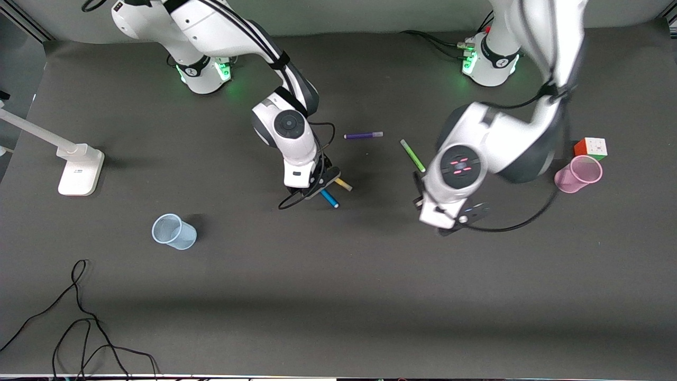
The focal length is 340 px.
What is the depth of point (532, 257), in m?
1.014
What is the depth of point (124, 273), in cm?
104.8
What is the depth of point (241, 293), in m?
1.015
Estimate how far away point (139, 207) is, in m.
1.126
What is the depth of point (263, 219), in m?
1.093
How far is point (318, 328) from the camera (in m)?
0.975
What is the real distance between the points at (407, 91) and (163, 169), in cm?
89.0
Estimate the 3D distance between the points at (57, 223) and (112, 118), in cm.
39.9
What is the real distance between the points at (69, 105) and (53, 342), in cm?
83.1
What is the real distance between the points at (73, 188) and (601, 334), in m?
1.644
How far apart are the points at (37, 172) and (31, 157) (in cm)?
7.2
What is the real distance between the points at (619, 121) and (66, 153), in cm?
183.7
